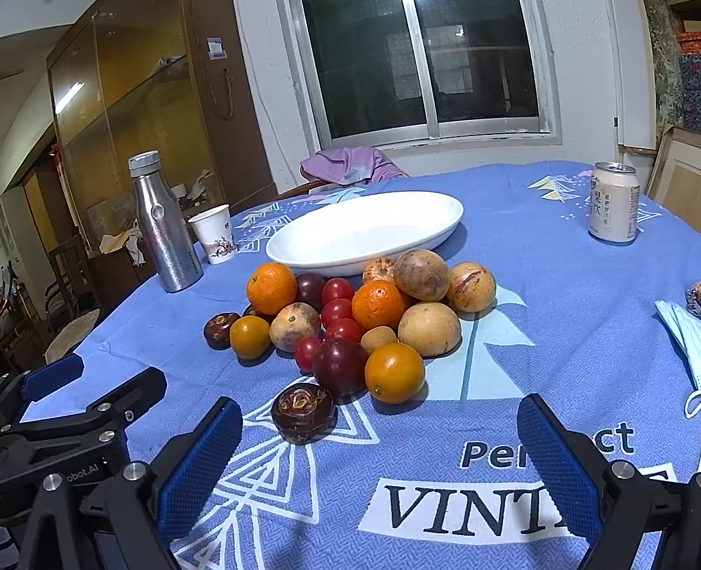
Q1. How far back from the lens is the surface at (x=174, y=315) in cm? Roughly is fine. Use a full sentence.
A1. Measured from the camera, the surface at (x=174, y=315) is 41 cm away.

Q2. What's the range from the camera to the surface at (x=262, y=60) in cm? Roughly is fine. Use a full sentence.
A2. The distance from the camera to the surface at (x=262, y=60) is 136 cm.

Q3. does the surface at (x=252, y=285) sit further than 20 cm away from the lens
(Y/N)
A3. Y

Q4. How far is the surface at (x=384, y=256) from me, looking through this camera in cm? Roughly is fine. Use a full sentence.
A4. Seen from the camera, the surface at (x=384, y=256) lies at a depth of 33 cm.

